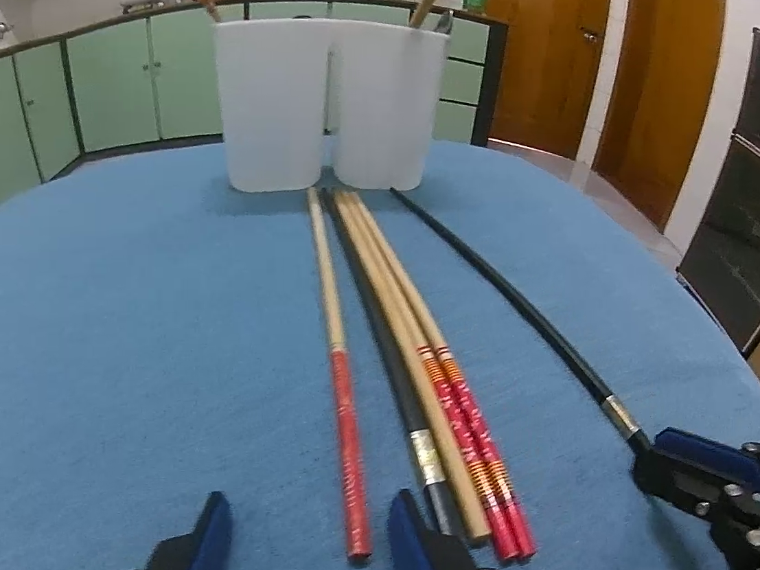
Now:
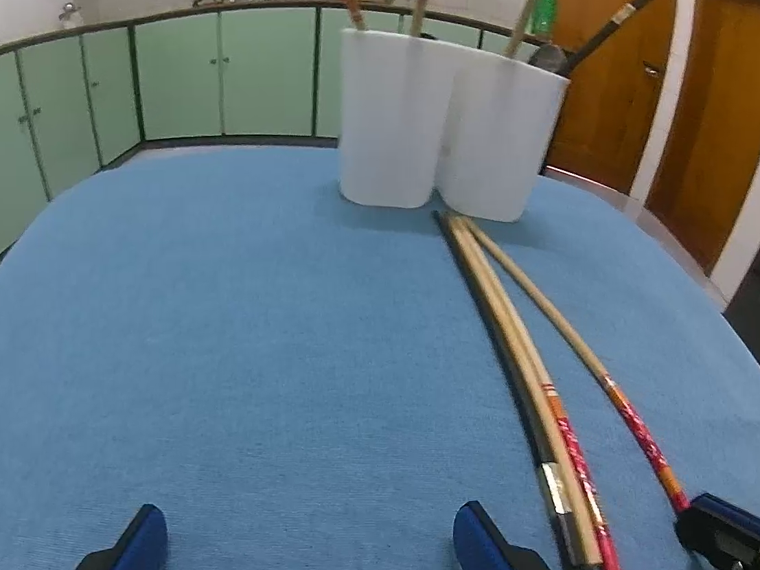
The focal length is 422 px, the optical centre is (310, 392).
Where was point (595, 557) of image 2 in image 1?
[482, 529]
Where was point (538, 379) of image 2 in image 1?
[414, 343]
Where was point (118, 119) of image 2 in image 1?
[56, 135]
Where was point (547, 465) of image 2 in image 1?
[417, 433]
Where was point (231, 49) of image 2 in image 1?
[162, 54]
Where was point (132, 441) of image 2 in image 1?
[19, 444]
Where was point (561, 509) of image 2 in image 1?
[431, 479]
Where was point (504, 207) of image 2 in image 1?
[402, 176]
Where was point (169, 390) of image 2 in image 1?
[51, 394]
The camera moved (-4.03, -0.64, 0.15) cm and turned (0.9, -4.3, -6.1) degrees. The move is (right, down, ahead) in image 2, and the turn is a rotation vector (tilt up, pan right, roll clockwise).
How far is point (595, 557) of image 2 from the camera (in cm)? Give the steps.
Match in image 1: (482, 529)
Lens distortion: too large to triangulate
Depth by eye ≈ 10.9 cm
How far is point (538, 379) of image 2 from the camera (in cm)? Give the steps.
Match in image 1: (414, 343)
Lens distortion: too large to triangulate
Depth by eye ≈ 15.9 cm
